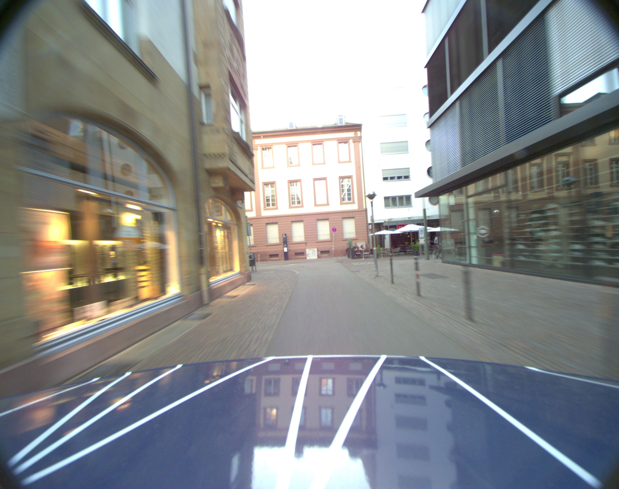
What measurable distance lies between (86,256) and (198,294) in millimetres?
2534

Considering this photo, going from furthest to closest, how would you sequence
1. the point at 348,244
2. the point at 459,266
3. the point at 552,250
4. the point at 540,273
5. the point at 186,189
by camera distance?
the point at 348,244
the point at 459,266
the point at 540,273
the point at 552,250
the point at 186,189

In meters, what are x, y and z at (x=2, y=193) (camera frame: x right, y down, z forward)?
(-3.13, -0.54, 2.21)

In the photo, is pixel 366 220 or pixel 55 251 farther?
pixel 366 220

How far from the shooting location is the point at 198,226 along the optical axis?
5.94 m

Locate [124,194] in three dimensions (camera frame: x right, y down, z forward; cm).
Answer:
(-458, -128, 535)

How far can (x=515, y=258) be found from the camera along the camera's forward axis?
27.0 feet

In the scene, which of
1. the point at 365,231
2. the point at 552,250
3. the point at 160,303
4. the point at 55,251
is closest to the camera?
the point at 55,251

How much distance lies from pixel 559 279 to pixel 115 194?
1197cm

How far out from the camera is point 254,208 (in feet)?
75.9

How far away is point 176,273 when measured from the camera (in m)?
5.15

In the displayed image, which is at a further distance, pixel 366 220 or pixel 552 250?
pixel 366 220

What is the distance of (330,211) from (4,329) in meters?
21.9

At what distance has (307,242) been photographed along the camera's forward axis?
74.1ft

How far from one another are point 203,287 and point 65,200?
10.5 ft

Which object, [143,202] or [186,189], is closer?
[186,189]

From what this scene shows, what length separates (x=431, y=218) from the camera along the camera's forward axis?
895 inches

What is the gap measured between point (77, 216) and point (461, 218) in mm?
27694

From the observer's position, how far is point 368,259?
19100 mm

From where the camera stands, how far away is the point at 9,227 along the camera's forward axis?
2270 mm

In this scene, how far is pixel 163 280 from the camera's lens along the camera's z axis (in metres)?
5.16

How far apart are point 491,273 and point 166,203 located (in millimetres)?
11142

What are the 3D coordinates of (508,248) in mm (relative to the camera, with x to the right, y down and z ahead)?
(7197, 61, 7915)
